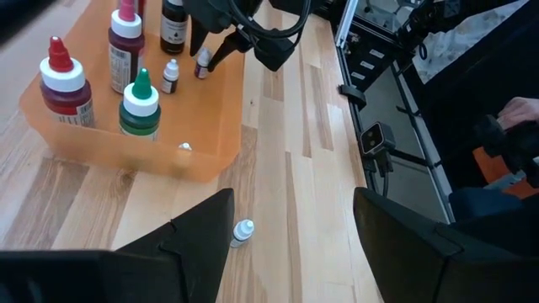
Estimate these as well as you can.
1. Scanning the photo from left to right, which object comes up first: the white cap seen at <171, 72> or the bottle seen at <66, 89>? Answer in JSON.
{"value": "the bottle"}
2. Which direction, left or right, should a viewer glance to move from the white cap seen at <171, 72> over to the bottle seen at <66, 89> in this picture? Answer in JSON.
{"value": "left"}
3. Which would a tape measure from the camera show a bigger reading for, the white cap seen at <171, 72> or the bottle seen at <66, 89>? Answer in JSON.
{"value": "the white cap"}
4. For the white cap seen at <171, 72> and the bottle seen at <66, 89> to be equally far from the camera by moving only the bottle seen at <66, 89>, should the bottle seen at <66, 89> go toward the camera or away from the camera? Answer in JSON.
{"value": "away from the camera"}
